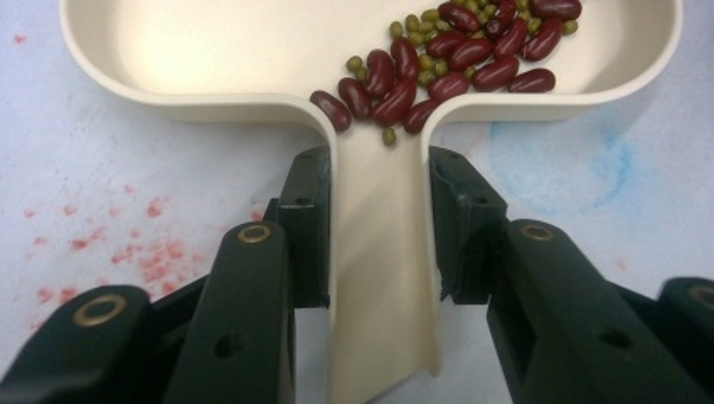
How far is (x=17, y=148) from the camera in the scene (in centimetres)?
11.7

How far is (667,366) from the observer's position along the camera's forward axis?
0.042 m

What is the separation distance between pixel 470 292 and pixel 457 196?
0.020 metres

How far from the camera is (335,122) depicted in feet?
0.341

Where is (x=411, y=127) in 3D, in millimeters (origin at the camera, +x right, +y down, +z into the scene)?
(16, -22, 105)

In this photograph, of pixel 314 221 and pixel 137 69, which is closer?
pixel 314 221

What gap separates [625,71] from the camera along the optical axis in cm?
10.2

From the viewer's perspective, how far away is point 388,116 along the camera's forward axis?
104 millimetres

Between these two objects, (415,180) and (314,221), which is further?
(415,180)

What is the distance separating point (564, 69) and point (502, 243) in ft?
0.246

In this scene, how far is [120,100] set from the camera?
11.9 cm

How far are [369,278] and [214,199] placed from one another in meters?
0.055

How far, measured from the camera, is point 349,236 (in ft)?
0.336

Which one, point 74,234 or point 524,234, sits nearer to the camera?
point 524,234

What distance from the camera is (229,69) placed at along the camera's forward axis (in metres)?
0.111

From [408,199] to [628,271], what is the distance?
0.073m

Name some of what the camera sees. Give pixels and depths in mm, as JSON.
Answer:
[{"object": "pan", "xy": [251, 51], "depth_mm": 112}]

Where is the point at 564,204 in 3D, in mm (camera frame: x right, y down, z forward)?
(66, 1, 115)
